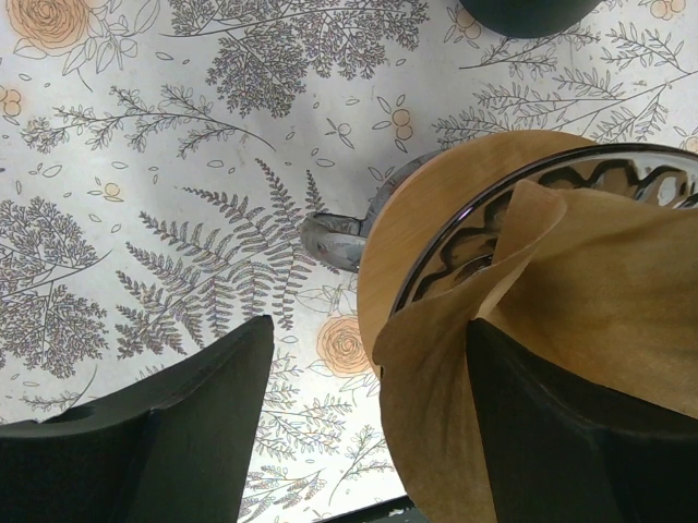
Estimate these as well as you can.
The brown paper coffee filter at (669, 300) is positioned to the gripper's right.
